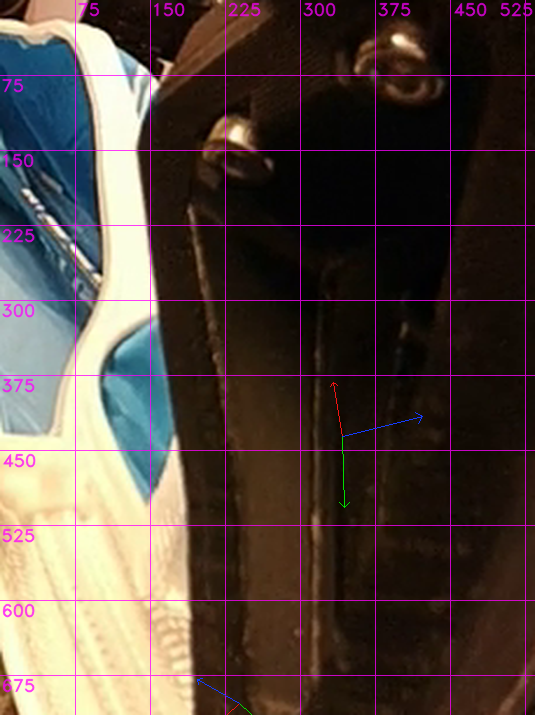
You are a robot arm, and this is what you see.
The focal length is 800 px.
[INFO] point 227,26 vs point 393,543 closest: point 393,543
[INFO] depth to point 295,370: 7.6 centimeters
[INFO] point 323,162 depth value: 6.9 centimeters
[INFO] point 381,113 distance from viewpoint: 6.0 centimeters
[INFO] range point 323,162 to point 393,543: 3.7 centimeters
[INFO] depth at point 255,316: 7.6 centimeters
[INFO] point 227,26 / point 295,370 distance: 3.4 centimeters
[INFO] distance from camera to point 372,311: 8.1 centimeters
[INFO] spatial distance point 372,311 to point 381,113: 2.5 centimeters
